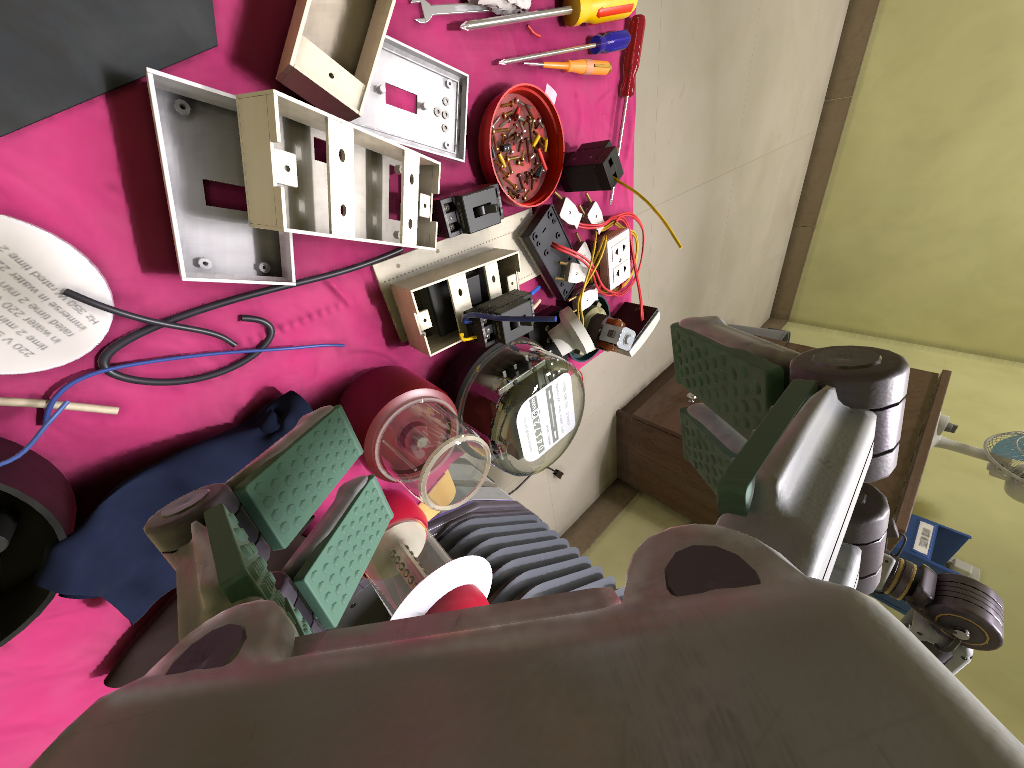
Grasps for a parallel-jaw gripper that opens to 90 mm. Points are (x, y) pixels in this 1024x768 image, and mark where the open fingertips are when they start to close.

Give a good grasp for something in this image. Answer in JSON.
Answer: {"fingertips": [[356, 118], [357, 254]]}

